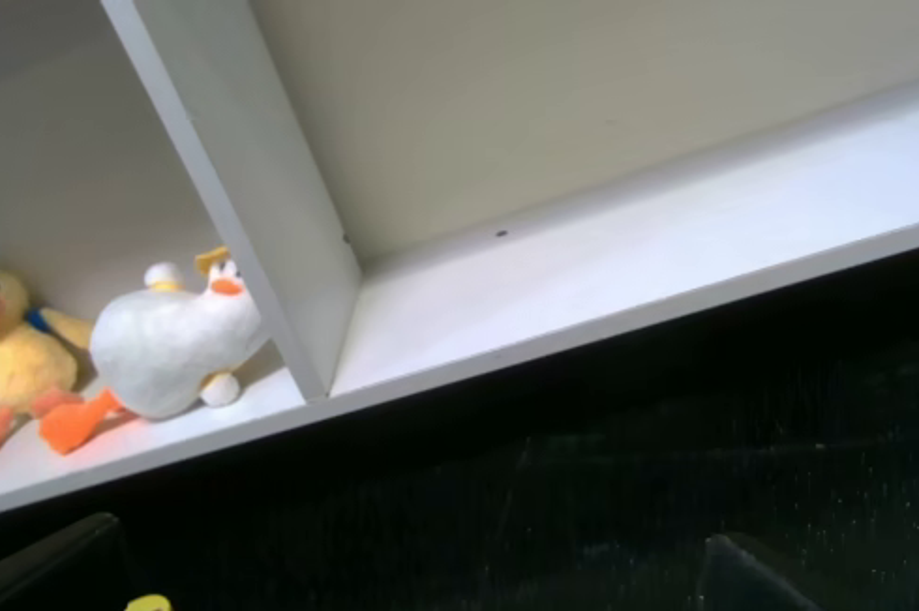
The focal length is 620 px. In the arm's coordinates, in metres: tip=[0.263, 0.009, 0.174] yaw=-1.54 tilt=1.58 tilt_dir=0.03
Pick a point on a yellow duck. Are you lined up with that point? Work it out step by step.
Yellow duck: pixel (19, 364)
Going straight down, the gripper lands: below the image
Error right in the image ≈ -0.316 m
Error up in the image ≈ 0.290 m
Image right, in the arm's axes = (cos(yaw), sin(yaw)) = (cos(-1.54), sin(-1.54)) = (0.031, -1.000)
Image up, in the arm's axes = (-sin(yaw), cos(yaw)) = (1.000, 0.031)
Move = error right × image right + error up × image up = -0.316 × (0.031, -1.000) + 0.290 × (1.000, 0.031) = (0.280, 0.325) m
Target = tip + move = (0.263, 0.009) + (0.280, 0.325) = (0.543, 0.334) m
Distance to move = √(0.280² + 0.325²) = 0.429 m
Lined up (within 0.02 m)? 0.429 ≥ 0.02, so no
